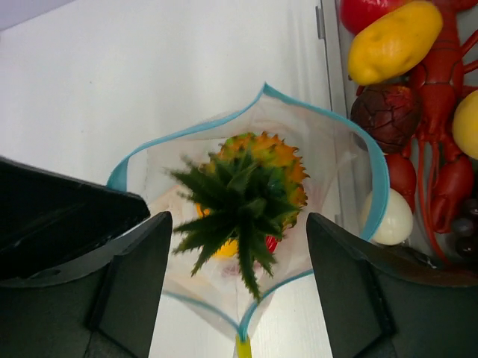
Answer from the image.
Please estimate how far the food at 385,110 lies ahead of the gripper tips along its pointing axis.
The food at 385,110: 14.2 cm.
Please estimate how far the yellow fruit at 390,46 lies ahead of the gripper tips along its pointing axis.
The yellow fruit at 390,46: 18.9 cm.
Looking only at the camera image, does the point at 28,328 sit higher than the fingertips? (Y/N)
N.
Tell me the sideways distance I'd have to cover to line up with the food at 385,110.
13.5 cm to the right to line up with the food at 385,110.
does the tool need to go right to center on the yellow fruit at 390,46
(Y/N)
Y
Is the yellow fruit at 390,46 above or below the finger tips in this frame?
In the frame, the yellow fruit at 390,46 is above the finger tips.
